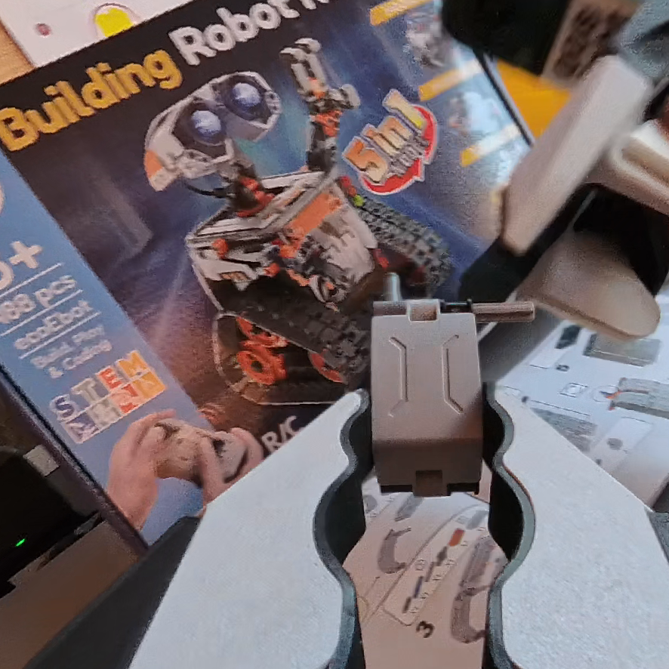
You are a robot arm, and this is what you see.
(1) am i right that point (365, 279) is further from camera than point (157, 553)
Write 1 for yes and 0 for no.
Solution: 1
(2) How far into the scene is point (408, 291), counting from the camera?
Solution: That's 351 mm.
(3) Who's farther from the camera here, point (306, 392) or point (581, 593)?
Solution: Point (306, 392), I'd say.
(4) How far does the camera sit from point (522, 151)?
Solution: It's 384 mm away.
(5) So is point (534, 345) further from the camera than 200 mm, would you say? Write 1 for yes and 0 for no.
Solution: 1
